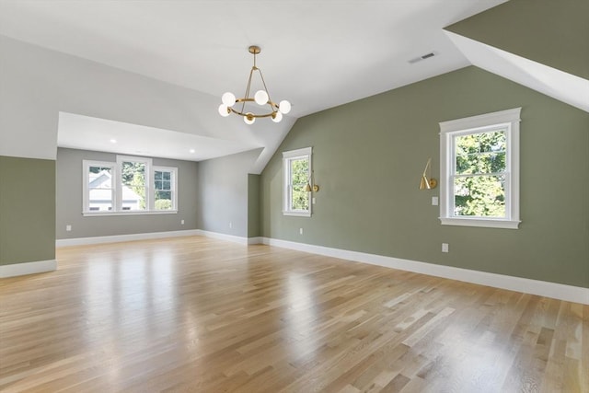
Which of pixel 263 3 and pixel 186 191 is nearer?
pixel 263 3

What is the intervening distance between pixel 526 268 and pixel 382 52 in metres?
3.42

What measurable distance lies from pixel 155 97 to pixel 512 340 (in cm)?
555

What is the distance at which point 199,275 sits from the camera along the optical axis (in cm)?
446

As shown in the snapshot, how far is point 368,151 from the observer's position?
5387mm

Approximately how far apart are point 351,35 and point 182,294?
3.83 meters

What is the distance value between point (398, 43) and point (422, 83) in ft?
4.54

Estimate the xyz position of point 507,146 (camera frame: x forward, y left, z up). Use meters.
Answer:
(3.86, -2.94, 0.69)

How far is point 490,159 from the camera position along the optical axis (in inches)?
159

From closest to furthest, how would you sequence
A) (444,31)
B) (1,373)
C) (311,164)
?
1. (1,373)
2. (444,31)
3. (311,164)

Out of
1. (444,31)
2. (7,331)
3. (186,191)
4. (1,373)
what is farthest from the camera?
(186,191)

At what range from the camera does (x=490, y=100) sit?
3.95 meters

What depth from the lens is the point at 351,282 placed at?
412 cm

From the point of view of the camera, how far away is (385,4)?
2820 mm

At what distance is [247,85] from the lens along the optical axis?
4.74 metres

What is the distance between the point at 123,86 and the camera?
4293 mm

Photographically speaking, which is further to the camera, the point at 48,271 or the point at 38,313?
the point at 48,271

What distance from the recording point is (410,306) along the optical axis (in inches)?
125

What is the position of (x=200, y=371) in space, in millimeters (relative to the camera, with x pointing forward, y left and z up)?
(1964, 662, -1228)

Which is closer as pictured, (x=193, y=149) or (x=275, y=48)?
(x=275, y=48)

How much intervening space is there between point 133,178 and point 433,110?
805 centimetres

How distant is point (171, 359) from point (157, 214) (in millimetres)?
7461

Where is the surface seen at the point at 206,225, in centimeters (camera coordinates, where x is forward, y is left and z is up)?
(924, 290, -94)
